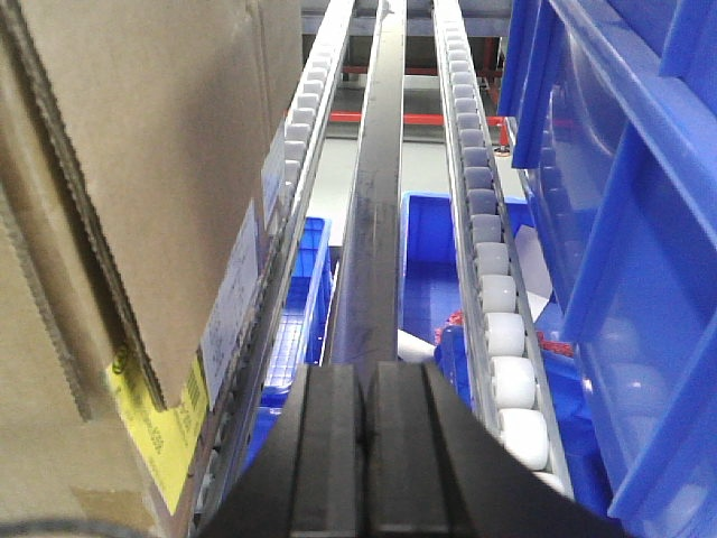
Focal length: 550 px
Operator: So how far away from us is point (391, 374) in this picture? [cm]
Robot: 10.1 cm
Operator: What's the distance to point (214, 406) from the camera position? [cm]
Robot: 26.8 cm
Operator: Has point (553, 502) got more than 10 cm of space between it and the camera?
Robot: no
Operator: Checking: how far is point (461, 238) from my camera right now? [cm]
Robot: 44.5 cm
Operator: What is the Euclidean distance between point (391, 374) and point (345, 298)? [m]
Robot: 0.230 m
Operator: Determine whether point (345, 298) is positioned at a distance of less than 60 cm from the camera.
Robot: yes
